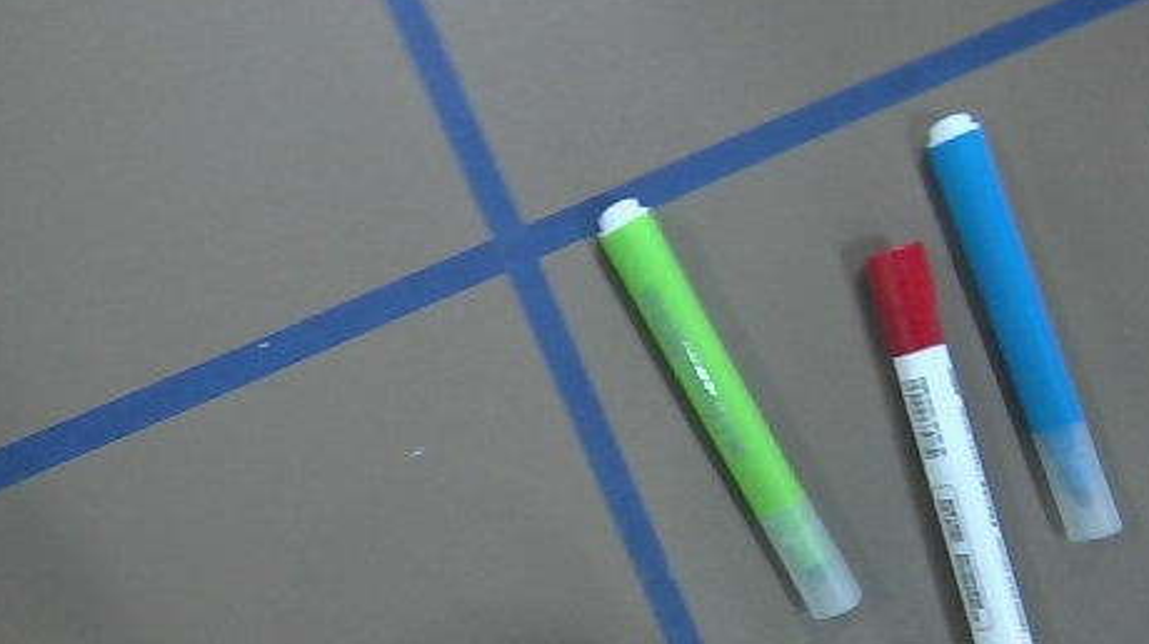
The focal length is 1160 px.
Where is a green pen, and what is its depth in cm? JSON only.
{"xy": [640, 253], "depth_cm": 32.2}
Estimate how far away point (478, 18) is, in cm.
32.8
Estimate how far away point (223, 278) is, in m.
0.317
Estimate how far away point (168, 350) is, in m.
0.315
